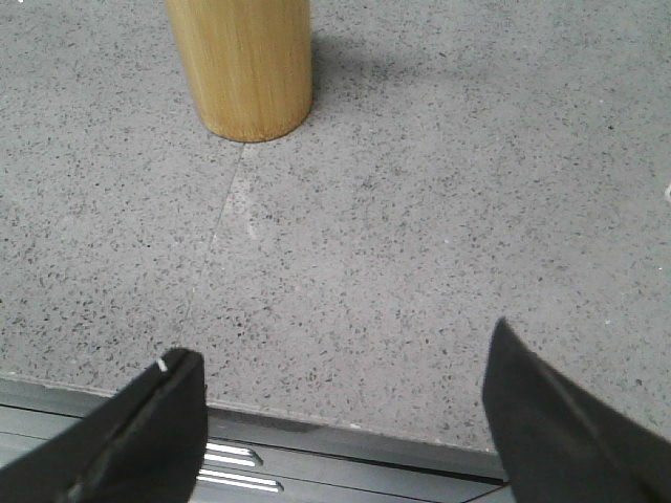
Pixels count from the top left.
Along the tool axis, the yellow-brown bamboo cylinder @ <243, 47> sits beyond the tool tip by 0.197 m.
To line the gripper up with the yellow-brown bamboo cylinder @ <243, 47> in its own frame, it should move 0.052 m to the left and 0.070 m up.
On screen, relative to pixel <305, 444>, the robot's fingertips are higher.
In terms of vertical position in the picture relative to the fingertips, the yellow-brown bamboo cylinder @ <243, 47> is further up.
